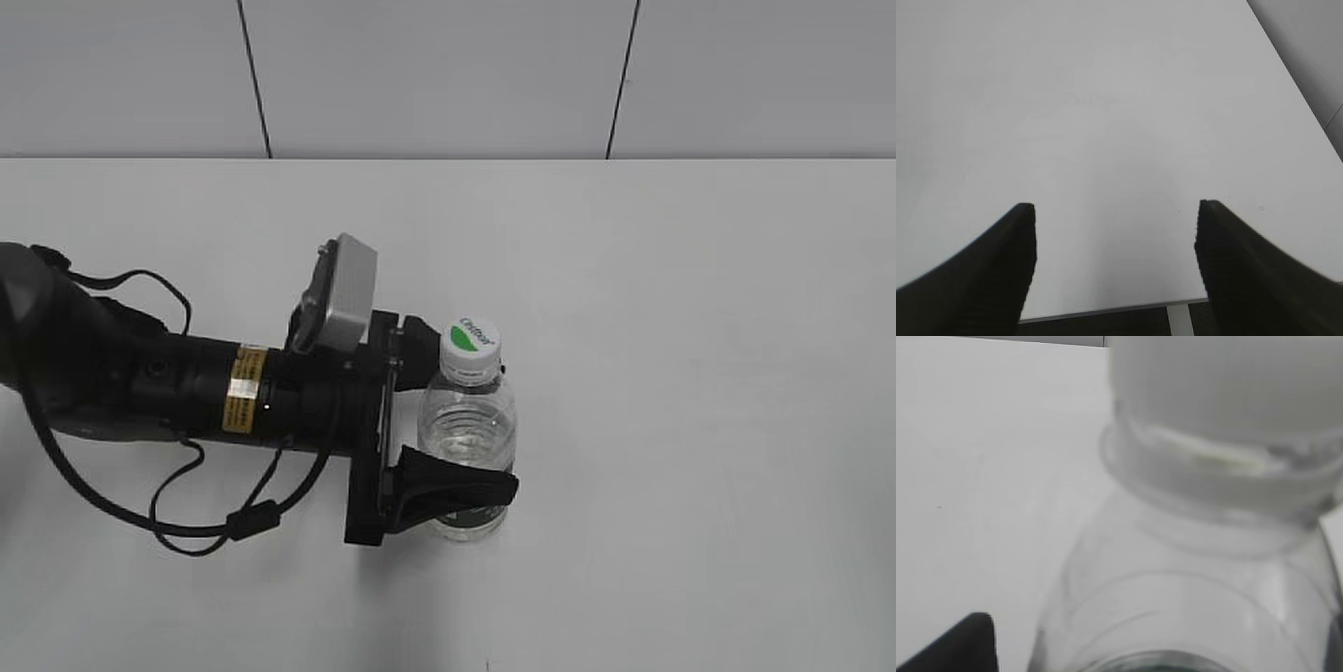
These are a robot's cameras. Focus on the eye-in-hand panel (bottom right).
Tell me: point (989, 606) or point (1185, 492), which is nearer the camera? point (989, 606)
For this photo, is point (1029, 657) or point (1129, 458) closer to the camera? point (1029, 657)
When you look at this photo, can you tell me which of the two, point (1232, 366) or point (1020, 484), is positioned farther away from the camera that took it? point (1232, 366)
